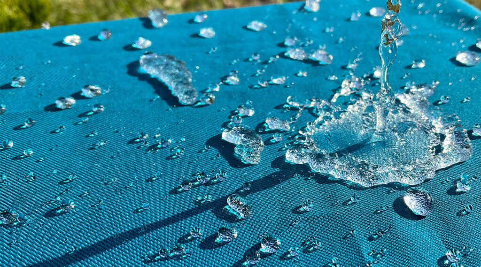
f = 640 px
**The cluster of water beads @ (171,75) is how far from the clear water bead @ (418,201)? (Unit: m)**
0.082 m.

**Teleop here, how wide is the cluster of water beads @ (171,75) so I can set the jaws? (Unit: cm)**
0.9 cm.

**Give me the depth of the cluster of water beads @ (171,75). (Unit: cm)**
19.1 cm.

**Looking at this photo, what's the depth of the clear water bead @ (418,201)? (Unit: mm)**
151 mm.

